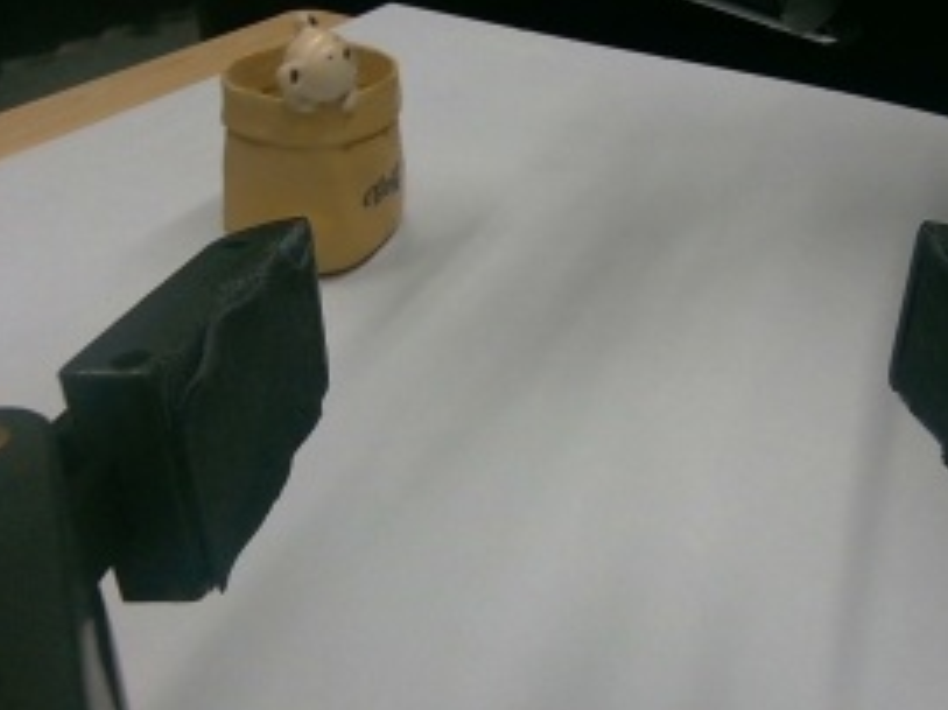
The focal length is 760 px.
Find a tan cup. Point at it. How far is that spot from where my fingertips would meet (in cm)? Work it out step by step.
Where the fingertips would meet: at (623, 307), depth ≈ 11.2 cm
Tan cup: at (313, 169), depth ≈ 30.2 cm
Ahead = object depth - fingertip depth = 30.2 - 11.2 = 19.0 cm
Right of the fingertips ≈ -10.7 cm
Down from the fingertips ≈ -5.2 cm
Total distance = √(ahead² + right² + down²) = √(19.0² + (-10.7)² + (-5.2)²) = 22.4 cm
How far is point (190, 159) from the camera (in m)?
0.415
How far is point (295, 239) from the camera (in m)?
0.095
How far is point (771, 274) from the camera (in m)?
0.362
